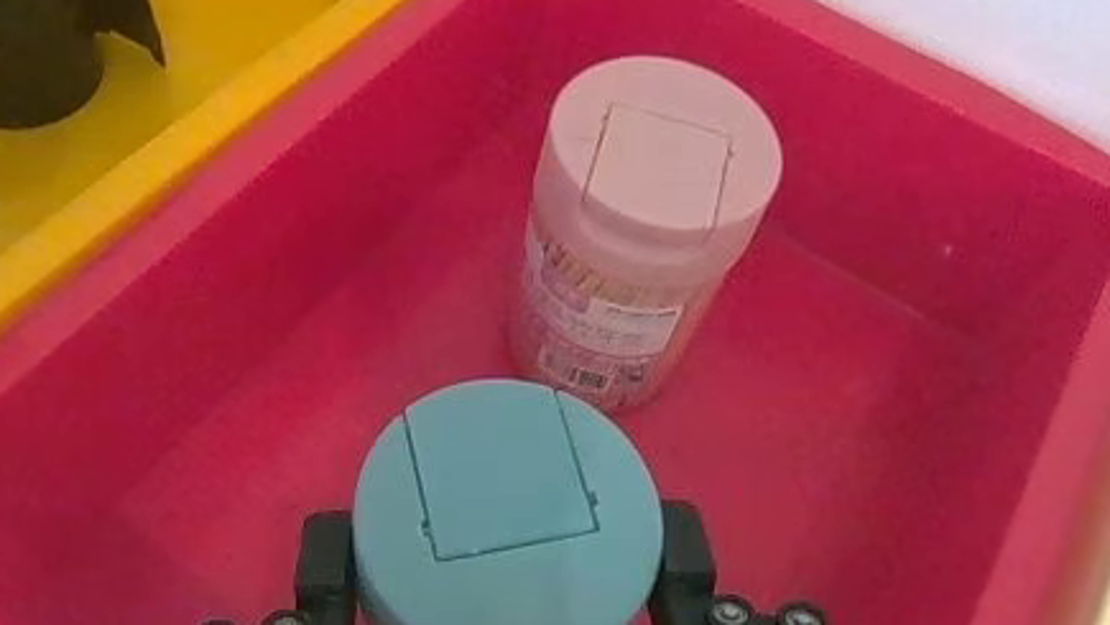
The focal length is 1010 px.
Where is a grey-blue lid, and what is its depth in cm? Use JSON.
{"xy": [503, 501], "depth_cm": 15.9}
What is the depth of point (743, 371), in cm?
27.6
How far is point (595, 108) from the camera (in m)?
0.21
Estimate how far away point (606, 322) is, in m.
0.23
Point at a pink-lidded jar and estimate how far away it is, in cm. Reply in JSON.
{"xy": [657, 172], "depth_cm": 20.5}
